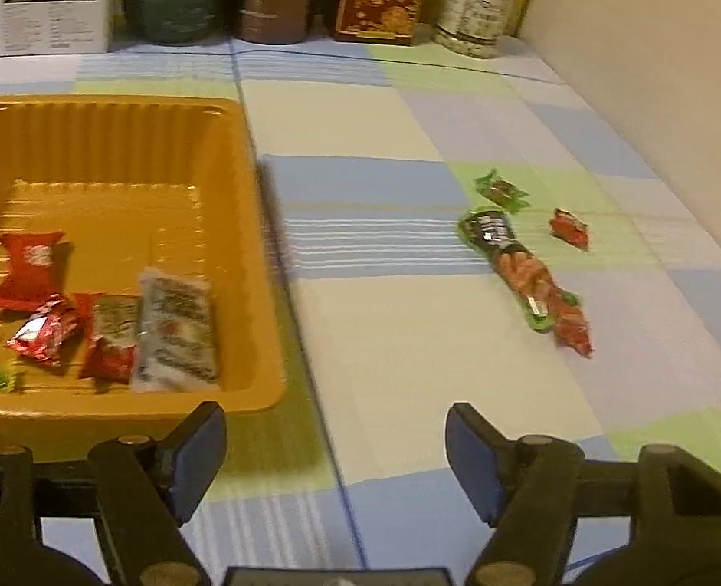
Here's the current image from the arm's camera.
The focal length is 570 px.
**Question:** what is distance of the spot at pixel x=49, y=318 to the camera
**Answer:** It's 0.29 metres away.

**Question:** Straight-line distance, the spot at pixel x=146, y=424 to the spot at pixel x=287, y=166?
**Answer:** About 0.28 metres.

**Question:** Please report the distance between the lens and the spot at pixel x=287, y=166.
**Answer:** The camera is 0.47 metres from the spot at pixel x=287, y=166.

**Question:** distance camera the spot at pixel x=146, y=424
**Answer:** About 0.25 metres.

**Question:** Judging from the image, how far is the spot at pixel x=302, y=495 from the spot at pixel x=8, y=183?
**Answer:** My estimate is 0.32 metres.

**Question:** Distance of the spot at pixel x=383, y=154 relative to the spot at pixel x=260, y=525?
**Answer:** Around 0.35 metres, point to point.

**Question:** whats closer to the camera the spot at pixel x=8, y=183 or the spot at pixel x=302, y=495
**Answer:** the spot at pixel x=302, y=495

